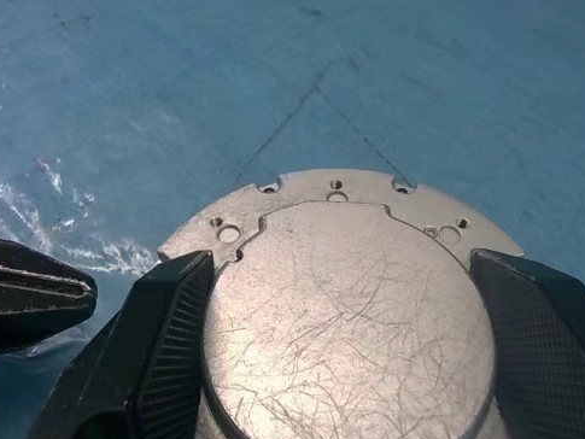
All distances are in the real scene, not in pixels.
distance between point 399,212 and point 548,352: 4.7 centimeters
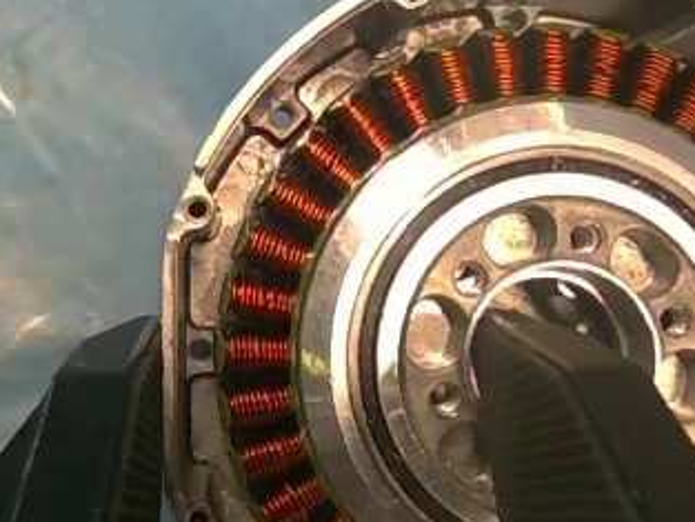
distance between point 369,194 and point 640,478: 4.7 centimeters
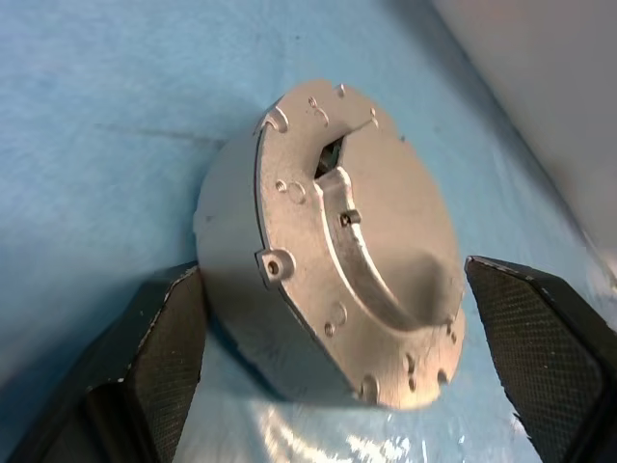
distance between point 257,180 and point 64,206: 4.3 centimeters
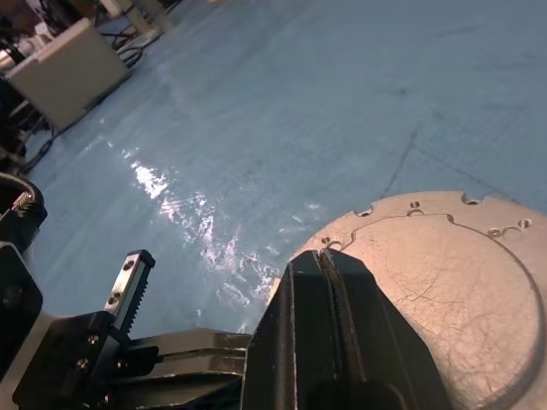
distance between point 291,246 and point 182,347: 8.3 centimeters
